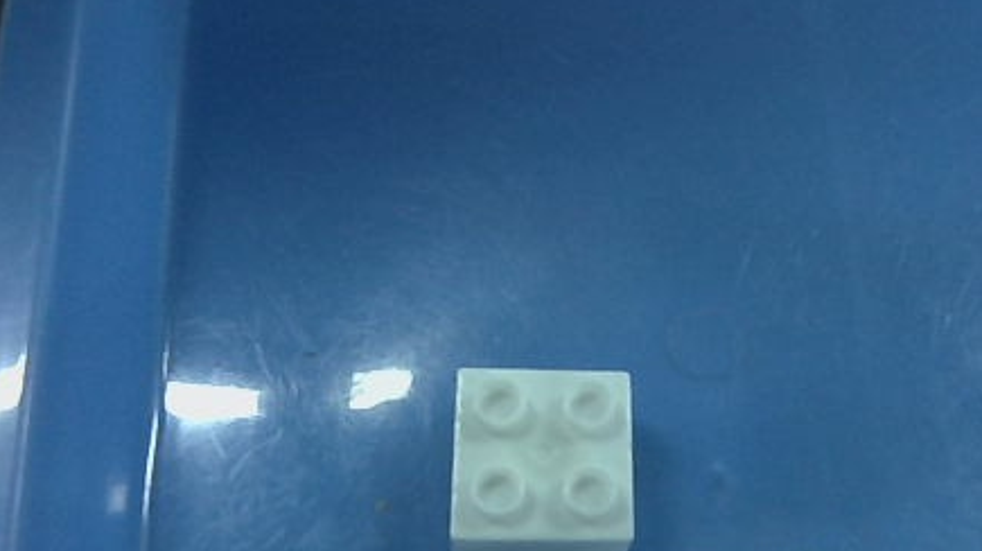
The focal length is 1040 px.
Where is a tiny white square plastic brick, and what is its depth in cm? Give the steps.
Pixel: (542, 434)
Opposite edges: (455, 464), (631, 467)
Size in the image = √((631 − 455)² + (467 − 464)²) = 176 px
True size ≈ 3.1 cm
Depth = focal length × true size ÷ size in the image = 1040 × 3.1 ÷ 176 = 18.3 cm
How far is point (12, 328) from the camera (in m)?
0.178
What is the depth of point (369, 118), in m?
0.231
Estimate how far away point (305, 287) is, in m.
0.215
